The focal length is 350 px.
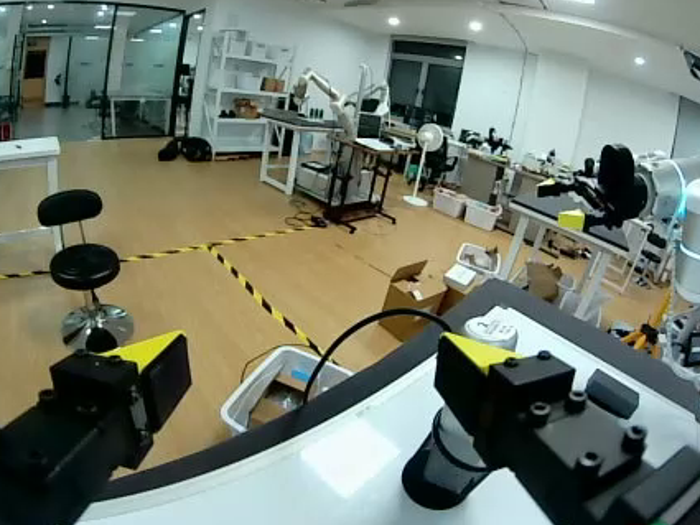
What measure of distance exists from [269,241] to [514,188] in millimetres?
2964

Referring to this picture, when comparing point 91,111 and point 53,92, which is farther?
point 91,111

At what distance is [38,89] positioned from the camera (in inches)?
126.34

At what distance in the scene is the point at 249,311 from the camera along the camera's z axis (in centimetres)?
174.1

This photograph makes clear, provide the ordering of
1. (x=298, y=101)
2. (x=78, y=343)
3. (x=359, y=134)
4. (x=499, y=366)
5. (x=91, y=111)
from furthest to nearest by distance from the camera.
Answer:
1. (x=91, y=111)
2. (x=298, y=101)
3. (x=359, y=134)
4. (x=78, y=343)
5. (x=499, y=366)

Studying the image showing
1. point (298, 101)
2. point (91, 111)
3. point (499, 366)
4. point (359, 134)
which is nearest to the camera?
point (499, 366)

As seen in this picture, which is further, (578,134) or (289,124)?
(578,134)

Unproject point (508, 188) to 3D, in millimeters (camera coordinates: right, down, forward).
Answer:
(1952, -846, 3898)

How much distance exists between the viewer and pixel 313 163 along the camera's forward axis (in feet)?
11.55

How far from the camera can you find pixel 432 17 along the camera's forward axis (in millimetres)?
3871

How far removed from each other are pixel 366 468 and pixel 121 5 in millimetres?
6330

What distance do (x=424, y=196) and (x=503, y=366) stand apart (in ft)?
14.90

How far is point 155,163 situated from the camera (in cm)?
362.7

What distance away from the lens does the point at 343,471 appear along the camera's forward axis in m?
0.32

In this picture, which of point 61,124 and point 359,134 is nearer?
point 359,134

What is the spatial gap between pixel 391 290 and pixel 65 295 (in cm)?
172.0

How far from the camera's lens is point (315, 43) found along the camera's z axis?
4.66 m

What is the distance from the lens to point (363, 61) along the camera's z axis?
17.331ft

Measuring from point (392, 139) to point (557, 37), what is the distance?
2687 mm

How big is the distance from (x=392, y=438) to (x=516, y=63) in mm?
5594

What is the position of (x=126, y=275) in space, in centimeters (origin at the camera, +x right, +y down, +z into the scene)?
(-127.0, 11.3, 170.6)

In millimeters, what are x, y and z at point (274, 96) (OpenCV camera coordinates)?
(-1059, -2359, 4480)

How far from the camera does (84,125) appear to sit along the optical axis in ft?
12.75
